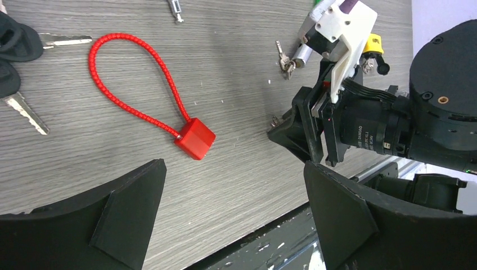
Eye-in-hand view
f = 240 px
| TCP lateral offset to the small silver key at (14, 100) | 0.160 metres to the left |
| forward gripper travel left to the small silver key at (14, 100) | 0.051 metres |
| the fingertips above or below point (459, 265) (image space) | above |
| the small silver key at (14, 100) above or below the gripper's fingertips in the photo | above |
